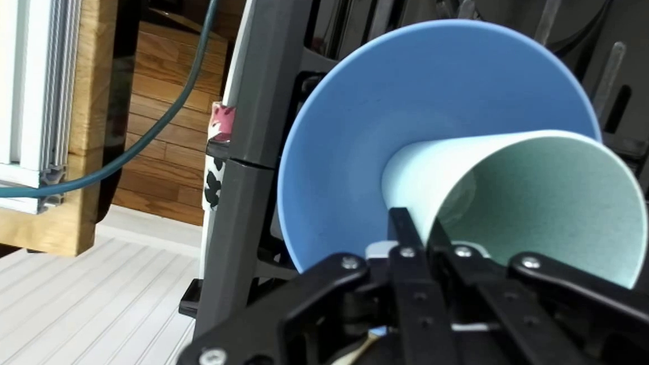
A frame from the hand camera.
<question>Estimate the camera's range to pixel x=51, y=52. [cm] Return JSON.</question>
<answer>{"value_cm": 32.0}</answer>
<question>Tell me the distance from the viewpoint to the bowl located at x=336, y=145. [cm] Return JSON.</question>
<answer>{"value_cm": 24.8}</answer>
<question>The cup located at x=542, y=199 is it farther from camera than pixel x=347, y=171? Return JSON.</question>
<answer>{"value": false}</answer>
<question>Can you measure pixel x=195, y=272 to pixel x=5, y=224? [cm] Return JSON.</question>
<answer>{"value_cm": 67.3}</answer>
